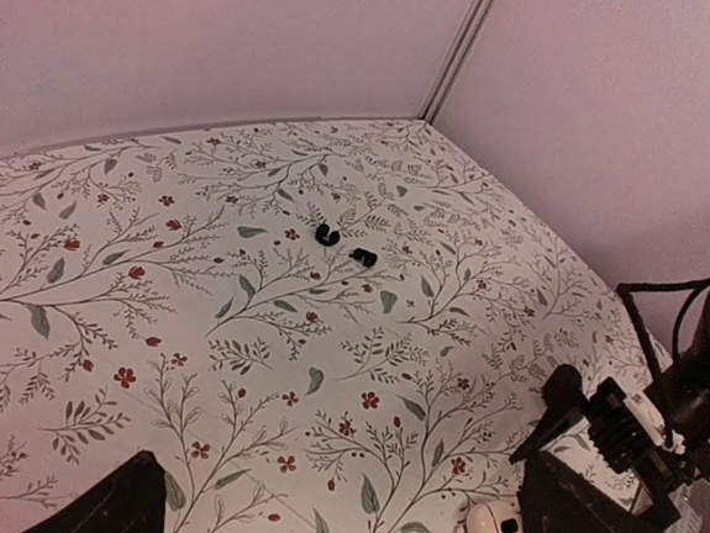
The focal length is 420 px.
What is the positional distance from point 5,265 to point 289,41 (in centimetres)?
48.2

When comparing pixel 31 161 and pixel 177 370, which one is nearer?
pixel 177 370

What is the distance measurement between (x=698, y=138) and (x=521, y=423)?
0.568m

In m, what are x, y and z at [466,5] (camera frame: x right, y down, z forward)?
(0.229, -0.528, 0.723)

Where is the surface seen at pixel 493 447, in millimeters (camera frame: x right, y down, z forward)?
(127, 165, 348)

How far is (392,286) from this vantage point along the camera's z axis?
1.476 feet

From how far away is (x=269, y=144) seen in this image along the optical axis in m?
0.567

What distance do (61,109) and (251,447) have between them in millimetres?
449

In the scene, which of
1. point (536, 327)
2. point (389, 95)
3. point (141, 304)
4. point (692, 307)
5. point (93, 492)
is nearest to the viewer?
point (93, 492)

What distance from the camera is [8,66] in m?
0.319

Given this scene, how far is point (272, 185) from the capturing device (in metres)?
0.503

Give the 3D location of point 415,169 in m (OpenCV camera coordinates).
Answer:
(0.099, -0.158, 0.671)

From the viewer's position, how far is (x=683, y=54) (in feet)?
1.630

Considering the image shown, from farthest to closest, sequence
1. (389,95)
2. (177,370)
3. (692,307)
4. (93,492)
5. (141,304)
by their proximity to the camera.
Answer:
1. (389,95)
2. (692,307)
3. (141,304)
4. (177,370)
5. (93,492)

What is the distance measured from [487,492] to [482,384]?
115mm

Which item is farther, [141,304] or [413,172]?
[413,172]

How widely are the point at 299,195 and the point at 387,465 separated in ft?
1.082

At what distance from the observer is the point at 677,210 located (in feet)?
1.903

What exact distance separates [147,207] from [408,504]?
372mm

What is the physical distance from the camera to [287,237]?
0.446 m

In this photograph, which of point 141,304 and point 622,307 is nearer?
point 141,304

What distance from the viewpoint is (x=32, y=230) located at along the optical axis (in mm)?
323

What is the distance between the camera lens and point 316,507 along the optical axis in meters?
0.262
